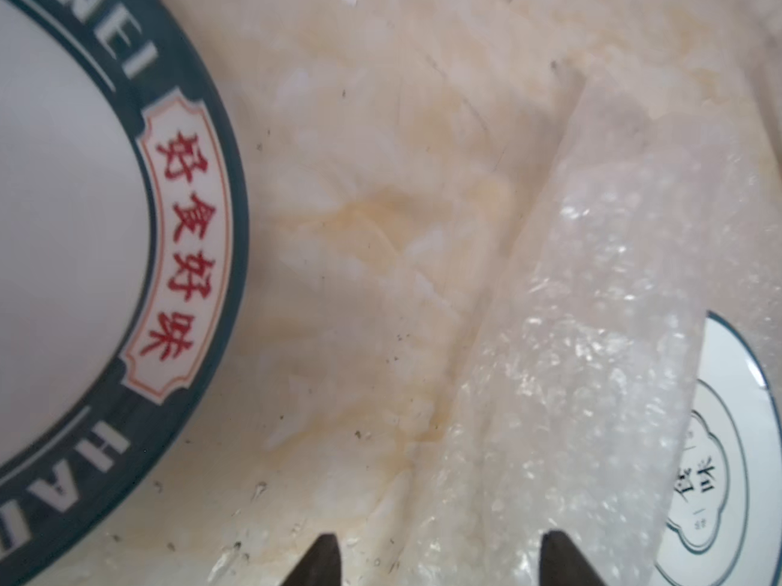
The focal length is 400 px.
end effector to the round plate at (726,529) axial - 4.5 in
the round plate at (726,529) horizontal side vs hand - right
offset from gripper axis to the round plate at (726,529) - 7.4 in to the right; 5.5 in down
